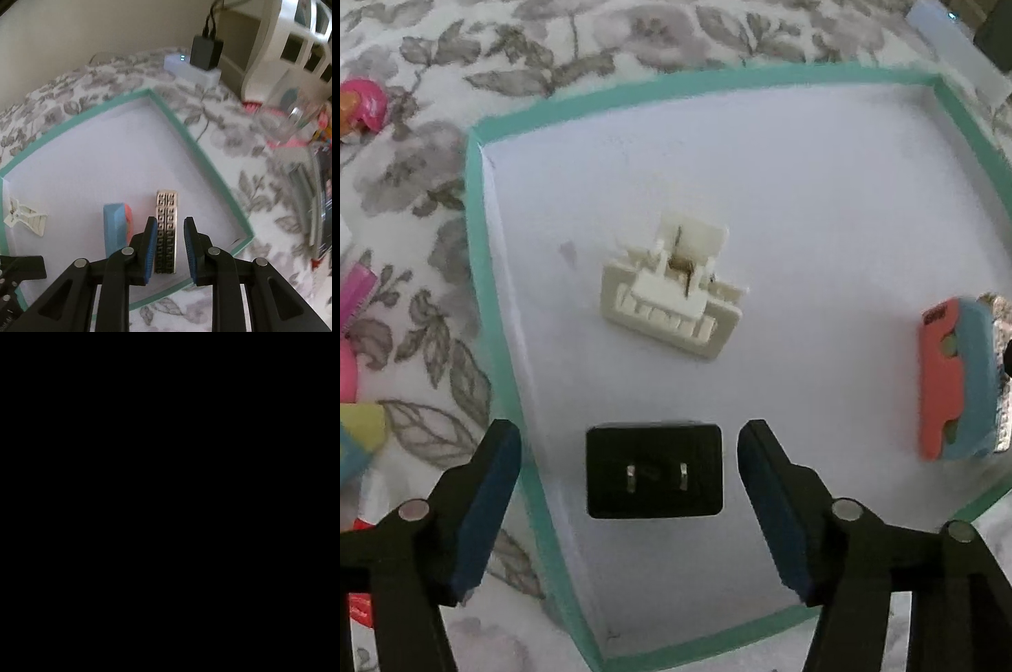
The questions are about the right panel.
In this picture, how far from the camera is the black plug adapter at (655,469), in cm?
I'd estimate 10.8 cm.

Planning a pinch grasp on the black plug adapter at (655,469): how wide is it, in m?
Probably around 0.037 m.

